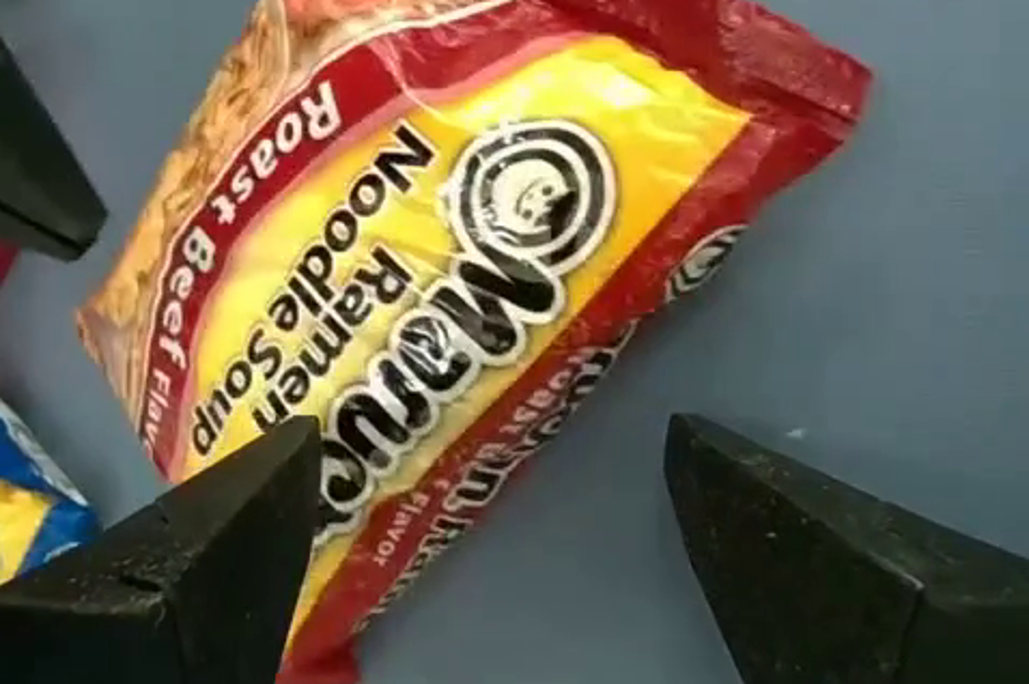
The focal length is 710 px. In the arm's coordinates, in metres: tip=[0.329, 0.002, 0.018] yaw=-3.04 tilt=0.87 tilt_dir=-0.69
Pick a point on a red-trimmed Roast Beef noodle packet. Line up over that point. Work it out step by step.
Red-trimmed Roast Beef noodle packet: pixel (448, 252)
Spot straight below the gripper: (535, 453)
Gap right in the picture ≈ -0.003 m
Gap up in the picture ≈ 0.029 m
Picture right, in the arm's axes = (cos(yaw), sin(yaw)) = (cos(-3.04), sin(-3.04)) = (-0.995, -0.101)
Picture up, in the arm's axes = (-sin(yaw), cos(yaw)) = (0.101, -0.995)
Move = gap right × picture right + gap up × picture up = -0.003 × (-0.995, -0.101) + 0.029 × (0.101, -0.995) = (0.006, -0.029) m
New position = tip + move = (0.329, 0.002) + (0.006, -0.029) = (0.335, -0.027) m
Distance to move = √(0.006² + (-0.029)²) = 0.030 m
Lined up before the move (within 0.02 m)? 0.030 ≥ 0.02, so no
